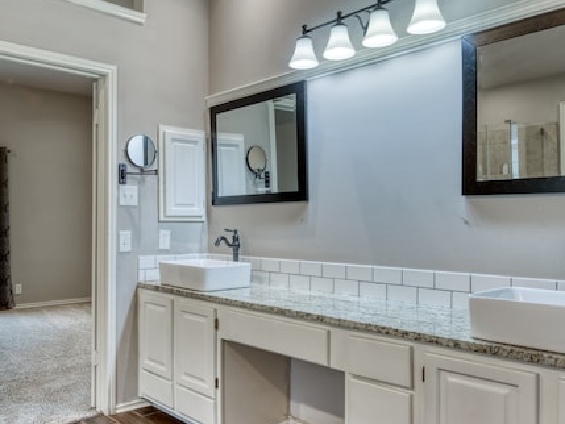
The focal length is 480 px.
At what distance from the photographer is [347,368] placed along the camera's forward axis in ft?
6.39

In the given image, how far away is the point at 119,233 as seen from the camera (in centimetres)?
305

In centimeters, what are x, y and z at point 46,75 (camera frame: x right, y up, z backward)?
(-291, 168, -593)

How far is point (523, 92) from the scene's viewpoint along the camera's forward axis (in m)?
2.00

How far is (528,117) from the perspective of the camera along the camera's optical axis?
1.98 m

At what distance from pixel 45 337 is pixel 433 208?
4241 millimetres

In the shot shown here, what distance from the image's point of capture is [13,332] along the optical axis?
501 cm

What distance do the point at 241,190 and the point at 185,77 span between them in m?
0.93

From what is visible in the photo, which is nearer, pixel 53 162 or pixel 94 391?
pixel 94 391

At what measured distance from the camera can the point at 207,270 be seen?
8.64 feet

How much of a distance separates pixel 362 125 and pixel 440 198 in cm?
59

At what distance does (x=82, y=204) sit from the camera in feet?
22.6

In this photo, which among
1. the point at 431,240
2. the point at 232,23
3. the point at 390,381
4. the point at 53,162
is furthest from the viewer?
the point at 53,162

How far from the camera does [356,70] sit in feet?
8.52

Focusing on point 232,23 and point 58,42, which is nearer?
point 58,42

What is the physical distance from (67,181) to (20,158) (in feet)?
2.20

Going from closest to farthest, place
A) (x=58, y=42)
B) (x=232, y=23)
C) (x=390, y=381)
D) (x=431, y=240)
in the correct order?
(x=390, y=381)
(x=431, y=240)
(x=58, y=42)
(x=232, y=23)

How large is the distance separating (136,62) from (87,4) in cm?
43

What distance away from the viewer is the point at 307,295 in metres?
2.62

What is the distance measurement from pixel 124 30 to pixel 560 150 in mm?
2613

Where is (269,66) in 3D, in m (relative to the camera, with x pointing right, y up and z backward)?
(-0.09, 0.93, -3.09)

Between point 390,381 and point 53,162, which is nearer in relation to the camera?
point 390,381

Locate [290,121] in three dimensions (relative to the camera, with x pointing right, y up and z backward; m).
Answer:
(0.05, 0.54, -2.93)
